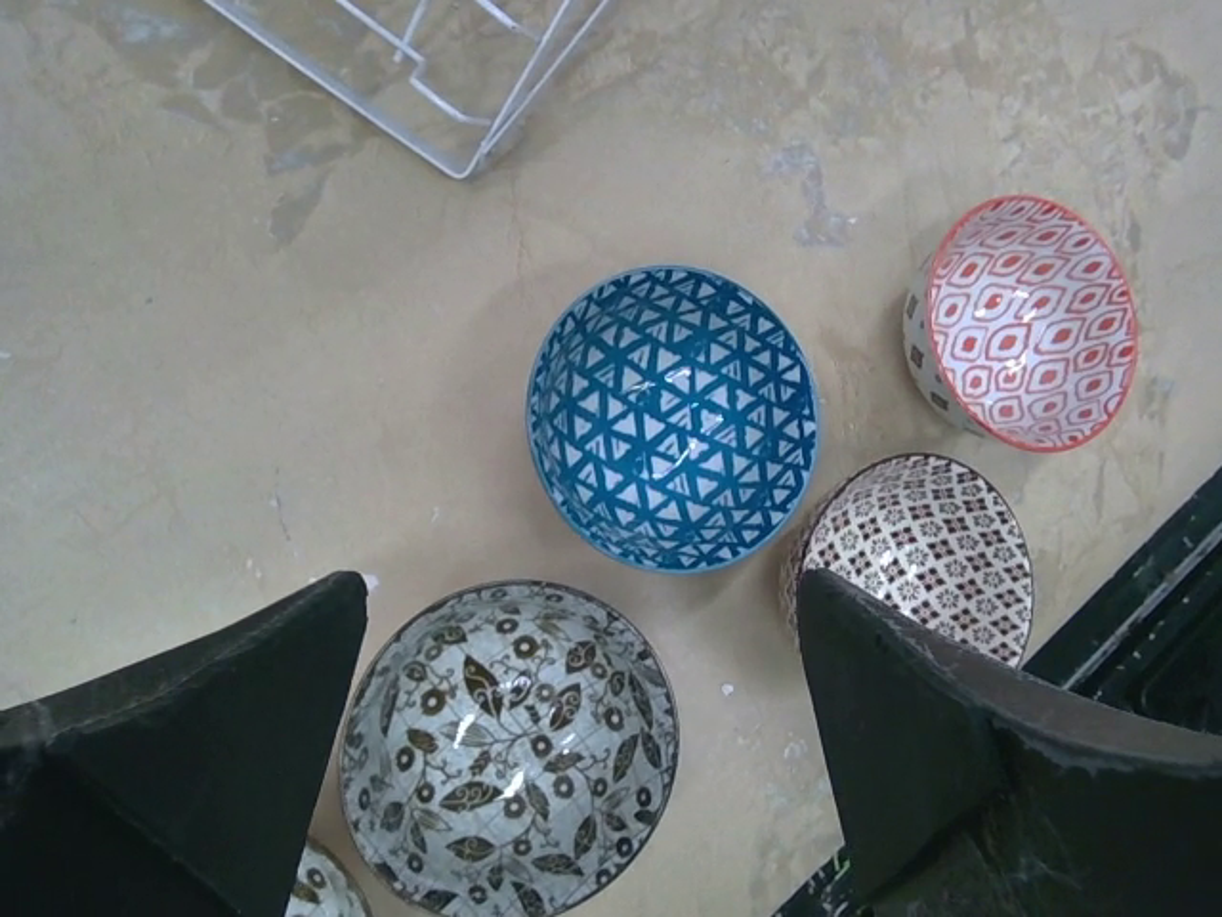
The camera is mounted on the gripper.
For a two-finger grasp, how wide is the blue bowl located at (x=673, y=402)? A rough figure will do.
0.11 metres
